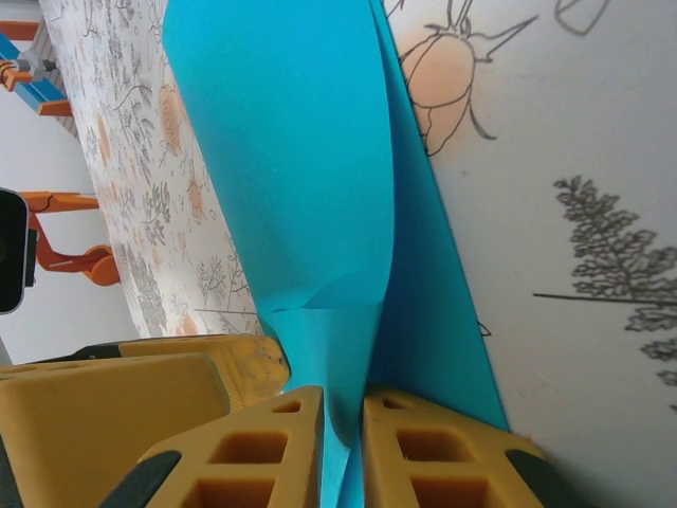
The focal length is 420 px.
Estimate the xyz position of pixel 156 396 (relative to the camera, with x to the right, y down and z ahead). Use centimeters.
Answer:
(-3.8, 2.9, 8.5)

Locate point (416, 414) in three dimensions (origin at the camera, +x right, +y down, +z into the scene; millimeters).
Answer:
(14, 29, 76)

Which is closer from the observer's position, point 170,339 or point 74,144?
point 170,339

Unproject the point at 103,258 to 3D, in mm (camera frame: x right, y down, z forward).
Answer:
(-352, 8, 617)

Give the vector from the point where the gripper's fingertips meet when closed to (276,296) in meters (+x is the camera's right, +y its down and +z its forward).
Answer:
(-0.021, -0.020, 0.040)

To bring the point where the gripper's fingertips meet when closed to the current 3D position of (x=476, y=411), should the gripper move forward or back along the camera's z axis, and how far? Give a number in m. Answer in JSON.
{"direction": "back", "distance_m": 0.020}

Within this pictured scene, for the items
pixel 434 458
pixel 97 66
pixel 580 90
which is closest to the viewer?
pixel 580 90

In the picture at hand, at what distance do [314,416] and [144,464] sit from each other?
1.12 inches

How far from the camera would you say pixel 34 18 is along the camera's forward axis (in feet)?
1.95

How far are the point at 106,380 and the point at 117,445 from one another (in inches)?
0.48

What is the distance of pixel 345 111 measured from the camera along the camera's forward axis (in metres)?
0.08

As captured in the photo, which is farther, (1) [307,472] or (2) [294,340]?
(2) [294,340]

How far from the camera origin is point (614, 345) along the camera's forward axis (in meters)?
0.05

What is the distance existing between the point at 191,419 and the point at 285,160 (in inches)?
2.51

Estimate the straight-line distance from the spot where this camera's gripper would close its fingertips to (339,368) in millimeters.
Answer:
9

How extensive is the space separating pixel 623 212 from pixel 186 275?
0.22 meters

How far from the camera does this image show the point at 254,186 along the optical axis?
0.12 meters

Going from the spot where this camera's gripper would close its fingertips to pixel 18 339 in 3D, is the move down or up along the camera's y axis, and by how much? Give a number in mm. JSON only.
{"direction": "down", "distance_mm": 82}

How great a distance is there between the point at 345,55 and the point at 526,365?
62mm

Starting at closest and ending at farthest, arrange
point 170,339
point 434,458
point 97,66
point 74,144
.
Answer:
point 434,458 < point 170,339 < point 97,66 < point 74,144

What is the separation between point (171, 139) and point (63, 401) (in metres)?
0.14

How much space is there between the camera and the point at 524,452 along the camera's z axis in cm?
6.3

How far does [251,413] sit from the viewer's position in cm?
7.7

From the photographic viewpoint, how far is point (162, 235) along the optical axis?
260 millimetres

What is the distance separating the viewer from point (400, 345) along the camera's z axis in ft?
0.28

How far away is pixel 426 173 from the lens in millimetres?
69

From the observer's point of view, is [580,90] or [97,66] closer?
[580,90]
